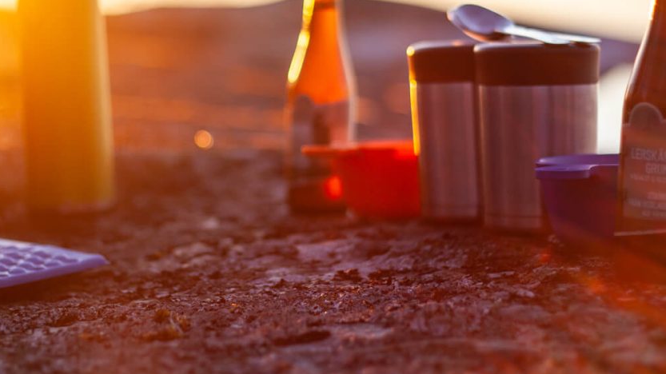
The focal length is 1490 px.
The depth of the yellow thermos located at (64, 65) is 145 cm.
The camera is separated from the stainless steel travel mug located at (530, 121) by 114 cm.
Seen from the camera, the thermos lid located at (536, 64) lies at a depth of 113 cm.
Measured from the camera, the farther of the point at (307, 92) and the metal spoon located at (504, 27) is the point at (307, 92).
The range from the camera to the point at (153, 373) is 88 cm.
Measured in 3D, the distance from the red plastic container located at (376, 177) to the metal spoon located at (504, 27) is 21 cm.
